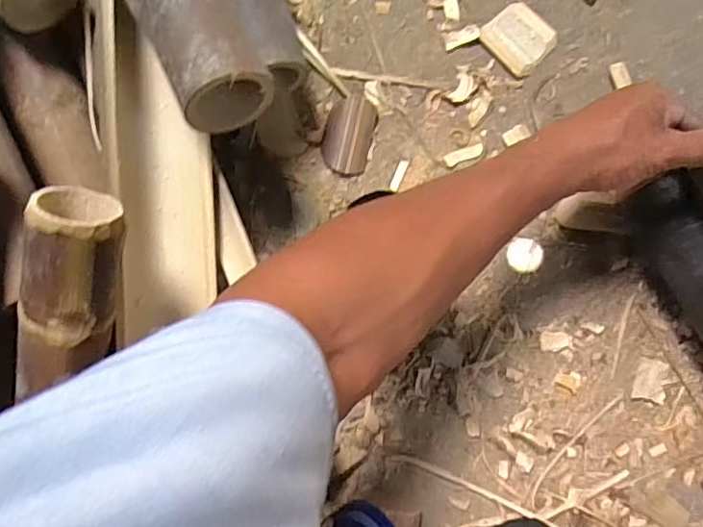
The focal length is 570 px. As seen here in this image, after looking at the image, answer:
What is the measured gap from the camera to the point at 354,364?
0.855ft

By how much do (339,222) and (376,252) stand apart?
2.4 centimetres

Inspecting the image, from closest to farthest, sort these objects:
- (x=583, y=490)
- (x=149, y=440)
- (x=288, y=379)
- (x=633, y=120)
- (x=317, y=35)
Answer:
(x=149, y=440)
(x=288, y=379)
(x=633, y=120)
(x=583, y=490)
(x=317, y=35)

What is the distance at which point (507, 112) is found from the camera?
0.533m

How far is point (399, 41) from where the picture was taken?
544 mm

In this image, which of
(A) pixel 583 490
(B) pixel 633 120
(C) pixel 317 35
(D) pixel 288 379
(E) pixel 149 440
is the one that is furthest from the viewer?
(C) pixel 317 35

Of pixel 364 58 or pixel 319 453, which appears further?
pixel 364 58

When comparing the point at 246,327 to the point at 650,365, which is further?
the point at 650,365

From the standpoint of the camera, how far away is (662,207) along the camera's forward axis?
453 millimetres

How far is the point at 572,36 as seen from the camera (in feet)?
1.732

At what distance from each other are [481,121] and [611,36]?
0.144 metres

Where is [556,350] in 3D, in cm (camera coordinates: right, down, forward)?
(18.4, 7.8, 51.1)

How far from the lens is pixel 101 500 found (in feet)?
0.382

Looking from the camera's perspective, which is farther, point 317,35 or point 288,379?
point 317,35

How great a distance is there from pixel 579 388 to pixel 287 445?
0.406 meters

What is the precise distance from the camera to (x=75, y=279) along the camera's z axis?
0.351 meters

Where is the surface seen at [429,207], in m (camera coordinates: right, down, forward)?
(0.042, -0.030, 0.305)

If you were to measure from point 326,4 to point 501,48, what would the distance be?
0.173 meters

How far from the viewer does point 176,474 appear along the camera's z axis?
134mm

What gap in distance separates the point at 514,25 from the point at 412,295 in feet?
1.206

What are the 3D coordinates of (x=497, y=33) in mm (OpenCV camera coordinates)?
(137, -215, 531)

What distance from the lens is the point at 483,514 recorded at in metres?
0.501

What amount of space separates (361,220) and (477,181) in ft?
0.286
